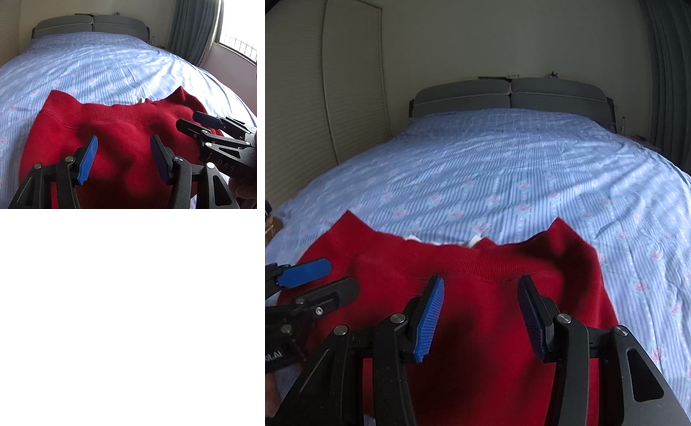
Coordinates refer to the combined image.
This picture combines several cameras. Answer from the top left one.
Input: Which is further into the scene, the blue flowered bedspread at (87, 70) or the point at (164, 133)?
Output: The blue flowered bedspread at (87, 70)
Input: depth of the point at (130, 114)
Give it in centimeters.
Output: Around 18.4 centimeters
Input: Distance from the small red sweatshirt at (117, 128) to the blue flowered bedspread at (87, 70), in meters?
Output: Around 0.282 meters
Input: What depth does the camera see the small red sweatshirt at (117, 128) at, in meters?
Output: Around 0.150 meters
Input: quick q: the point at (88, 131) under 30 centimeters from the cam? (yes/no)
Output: Yes
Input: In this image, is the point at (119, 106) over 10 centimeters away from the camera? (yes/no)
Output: Yes
